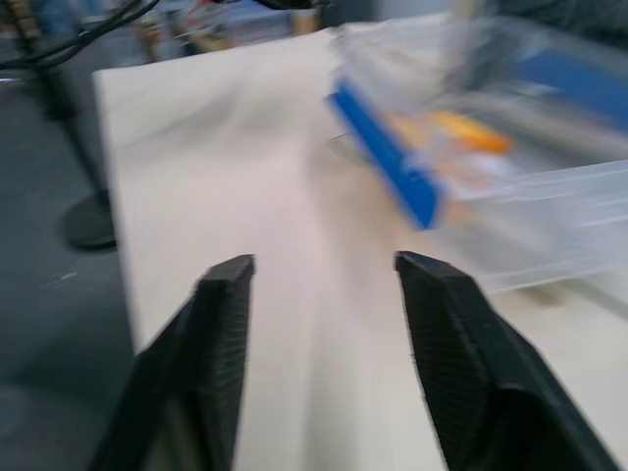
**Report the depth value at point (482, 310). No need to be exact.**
Close to 68 mm.

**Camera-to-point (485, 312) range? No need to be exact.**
Around 67 mm.

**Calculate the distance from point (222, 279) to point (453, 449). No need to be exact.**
Approximately 53 mm.

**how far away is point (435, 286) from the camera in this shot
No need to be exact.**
Estimated at 76 mm.

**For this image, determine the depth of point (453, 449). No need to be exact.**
It's roughly 69 mm from the lens.

